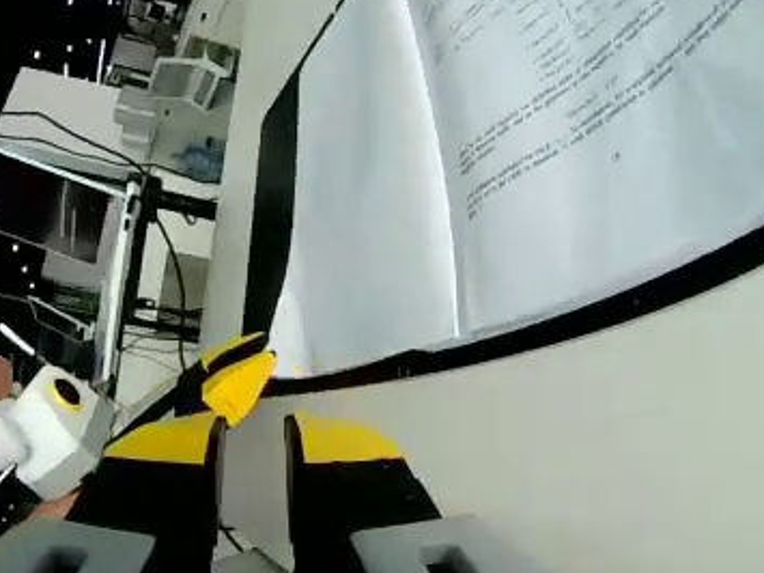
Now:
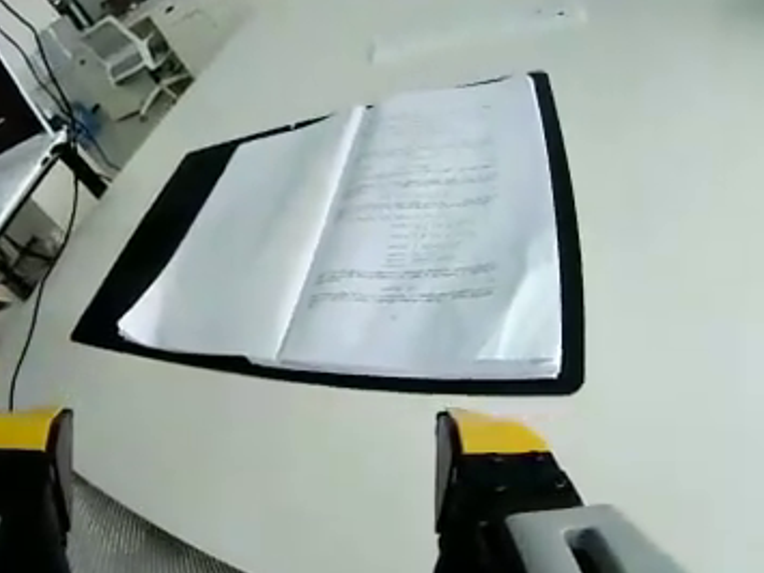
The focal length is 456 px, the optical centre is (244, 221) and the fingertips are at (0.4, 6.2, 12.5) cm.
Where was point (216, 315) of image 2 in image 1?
[361, 304]
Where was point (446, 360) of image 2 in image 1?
[760, 180]
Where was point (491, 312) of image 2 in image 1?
out of view
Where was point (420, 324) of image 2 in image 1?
[669, 132]
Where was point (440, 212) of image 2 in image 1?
out of view
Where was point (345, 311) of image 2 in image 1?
[531, 191]
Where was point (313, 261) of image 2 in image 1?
[441, 145]
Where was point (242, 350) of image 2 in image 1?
[409, 340]
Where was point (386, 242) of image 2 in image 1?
[523, 43]
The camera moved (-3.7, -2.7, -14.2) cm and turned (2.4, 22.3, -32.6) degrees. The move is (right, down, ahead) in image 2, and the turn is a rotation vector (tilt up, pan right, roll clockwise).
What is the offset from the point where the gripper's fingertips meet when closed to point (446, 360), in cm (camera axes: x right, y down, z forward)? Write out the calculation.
In image 1: (760, 180)
Lens distortion: too large to triangulate
Estimated depth ≈ 23.1 cm
Right of the camera ≈ 11.4 cm
Down from the camera ≈ 7.9 cm
Offset = (right, down, depth) − fingertips = (11.4, 7.9, 23.1) − (0.4, 6.2, 12.5) = (11.0, 1.7, 10.6) cm
If I closed now, would that point be between the fingertips? no
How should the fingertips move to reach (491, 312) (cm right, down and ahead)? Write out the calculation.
In image 1: out of view, so can't triangulate
Estimated depth ≈ 23.3 cm
Right of the camera ≈ 14.3 cm
Down from the camera ≈ 5.3 cm
Offset = (right, down, depth) − fingertips = (14.3, 5.3, 23.3) − (0.4, 6.2, 12.5) = (13.9, -0.9, 10.8) cm
If I closed now, would that point be between the fingertips? no
